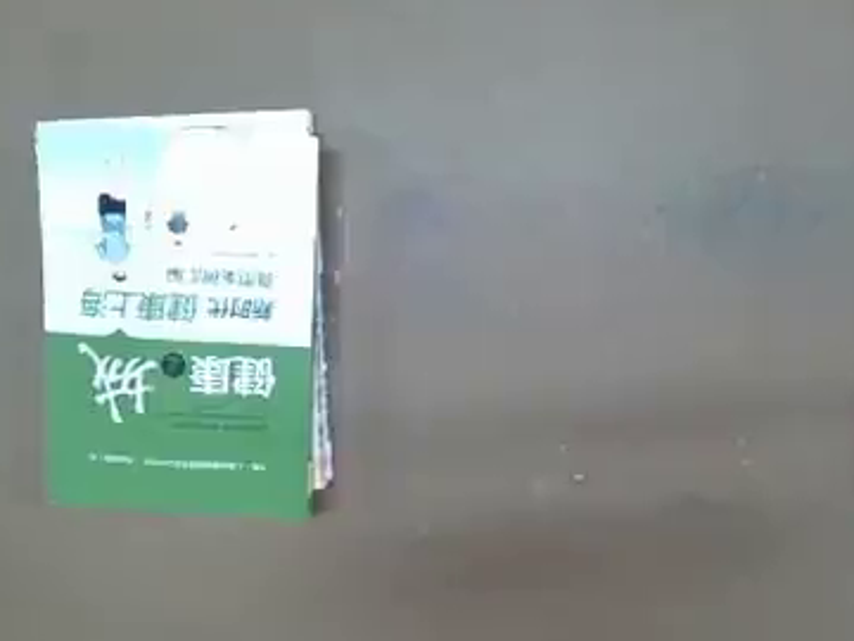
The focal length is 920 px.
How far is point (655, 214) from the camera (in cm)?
58.4
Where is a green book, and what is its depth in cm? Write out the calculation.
Pixel: (179, 221)
Edges: (178, 117), (190, 511)
Apparent size = √((190 - 178)² + (511 - 117)²) = 394 px
Real size ≈ 24.7 cm
Depth = focal length · real size / apparent size = 920 · 24.7 / 394 = 57.7 cm
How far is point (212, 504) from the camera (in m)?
0.592
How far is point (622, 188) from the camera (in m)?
0.582
